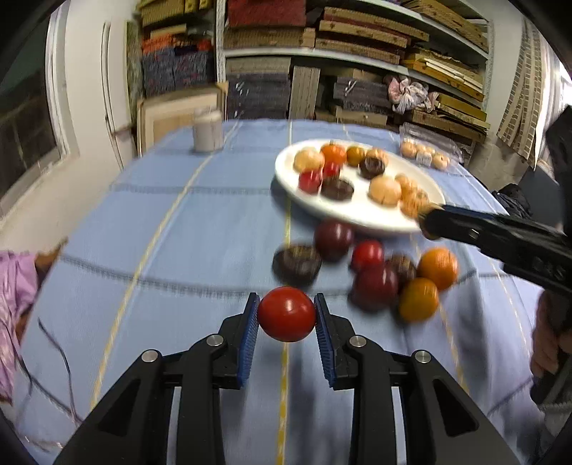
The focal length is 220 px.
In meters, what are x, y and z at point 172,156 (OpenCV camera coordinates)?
(-0.243, -0.184, 0.395)

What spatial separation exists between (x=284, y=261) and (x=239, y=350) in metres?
0.120

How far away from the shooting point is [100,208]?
25.4 centimetres

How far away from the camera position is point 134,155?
3.941 ft

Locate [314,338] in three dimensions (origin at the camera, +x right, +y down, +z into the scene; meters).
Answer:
(0.021, 0.075, 0.161)

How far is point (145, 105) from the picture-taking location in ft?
3.329

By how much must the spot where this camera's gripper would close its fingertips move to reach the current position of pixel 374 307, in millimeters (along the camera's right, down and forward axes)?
(73, 18, 37)

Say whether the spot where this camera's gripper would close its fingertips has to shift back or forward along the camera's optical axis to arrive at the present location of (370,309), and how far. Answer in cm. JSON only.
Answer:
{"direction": "forward", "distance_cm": 4.2}

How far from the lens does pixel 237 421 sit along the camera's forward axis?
0.111 m

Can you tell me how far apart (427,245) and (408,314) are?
128mm

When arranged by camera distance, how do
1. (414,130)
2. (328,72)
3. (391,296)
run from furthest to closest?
(328,72) > (414,130) > (391,296)

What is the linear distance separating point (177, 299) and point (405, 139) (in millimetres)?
580

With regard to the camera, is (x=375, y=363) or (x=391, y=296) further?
(x=391, y=296)

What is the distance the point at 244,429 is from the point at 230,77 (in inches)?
59.33

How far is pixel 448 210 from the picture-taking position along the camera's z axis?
11.4cm

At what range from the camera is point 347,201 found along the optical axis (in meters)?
0.281

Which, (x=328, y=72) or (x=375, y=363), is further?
(x=328, y=72)

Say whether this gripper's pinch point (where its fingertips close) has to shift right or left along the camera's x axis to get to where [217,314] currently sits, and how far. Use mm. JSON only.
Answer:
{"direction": "left", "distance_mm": 58}

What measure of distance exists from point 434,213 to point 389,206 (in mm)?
171

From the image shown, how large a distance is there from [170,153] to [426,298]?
1.682ft

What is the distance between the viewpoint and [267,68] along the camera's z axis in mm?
1008

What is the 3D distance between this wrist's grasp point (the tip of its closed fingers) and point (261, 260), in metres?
0.091

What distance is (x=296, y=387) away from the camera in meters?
0.133

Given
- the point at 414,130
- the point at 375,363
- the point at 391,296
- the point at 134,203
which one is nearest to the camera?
the point at 375,363

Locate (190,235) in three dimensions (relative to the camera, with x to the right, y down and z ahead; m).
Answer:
(-0.111, -0.009, 0.235)

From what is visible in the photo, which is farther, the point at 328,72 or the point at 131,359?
the point at 328,72

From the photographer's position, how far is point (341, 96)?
1102 millimetres
